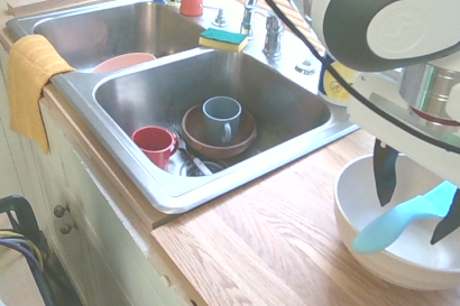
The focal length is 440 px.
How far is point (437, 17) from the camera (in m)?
0.292
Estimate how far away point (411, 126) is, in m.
0.429
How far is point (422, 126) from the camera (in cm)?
42.1
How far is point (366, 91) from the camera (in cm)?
46.5
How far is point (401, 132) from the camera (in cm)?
44.3
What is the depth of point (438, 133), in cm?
40.8
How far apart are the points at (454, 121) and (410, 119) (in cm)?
5.2
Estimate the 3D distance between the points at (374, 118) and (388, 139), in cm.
2.7
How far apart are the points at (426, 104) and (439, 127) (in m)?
0.046
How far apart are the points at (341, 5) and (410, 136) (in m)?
0.199
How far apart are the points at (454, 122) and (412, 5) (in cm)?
14.6
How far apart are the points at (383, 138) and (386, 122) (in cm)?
2.2
